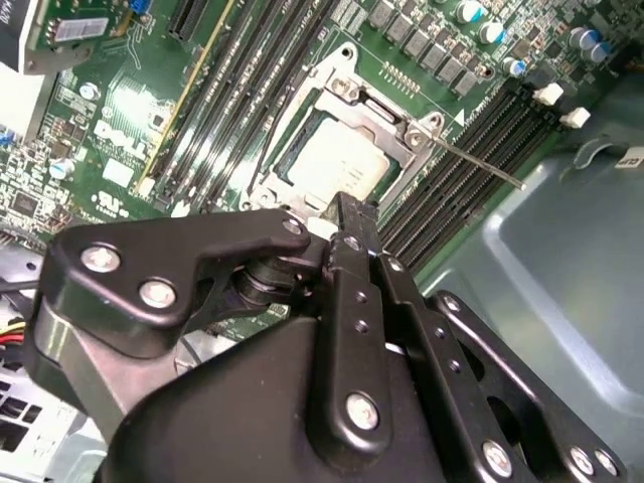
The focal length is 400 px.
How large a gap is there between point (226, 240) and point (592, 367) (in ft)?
0.46

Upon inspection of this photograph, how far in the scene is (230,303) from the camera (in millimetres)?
106

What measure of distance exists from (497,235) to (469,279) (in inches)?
1.16

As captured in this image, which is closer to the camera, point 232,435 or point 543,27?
point 232,435

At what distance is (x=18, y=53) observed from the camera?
119mm

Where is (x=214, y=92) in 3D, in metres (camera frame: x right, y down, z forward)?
(-0.050, -0.070, 0.189)

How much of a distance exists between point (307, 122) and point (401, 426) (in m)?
0.16

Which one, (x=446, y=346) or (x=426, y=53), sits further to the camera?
(x=426, y=53)

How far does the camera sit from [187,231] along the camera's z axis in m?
0.09

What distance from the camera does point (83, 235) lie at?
0.07 meters

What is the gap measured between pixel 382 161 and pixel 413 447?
0.512 ft

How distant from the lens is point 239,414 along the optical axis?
2.40 inches

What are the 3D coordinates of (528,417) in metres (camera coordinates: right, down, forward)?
(0.048, 0.041, 0.092)

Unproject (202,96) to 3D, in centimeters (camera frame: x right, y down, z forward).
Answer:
(-5.6, -6.9, 19.0)

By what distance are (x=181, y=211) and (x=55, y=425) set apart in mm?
149

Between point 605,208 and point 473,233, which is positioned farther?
point 473,233

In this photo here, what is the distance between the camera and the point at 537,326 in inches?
6.75

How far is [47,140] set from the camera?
0.20m

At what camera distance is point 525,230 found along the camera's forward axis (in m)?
0.21

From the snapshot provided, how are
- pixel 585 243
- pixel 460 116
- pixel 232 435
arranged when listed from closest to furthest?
pixel 232 435 → pixel 585 243 → pixel 460 116

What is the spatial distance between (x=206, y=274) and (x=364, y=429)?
48 mm

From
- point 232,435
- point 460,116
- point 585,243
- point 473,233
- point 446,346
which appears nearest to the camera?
point 232,435

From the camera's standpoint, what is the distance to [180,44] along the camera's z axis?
0.593ft
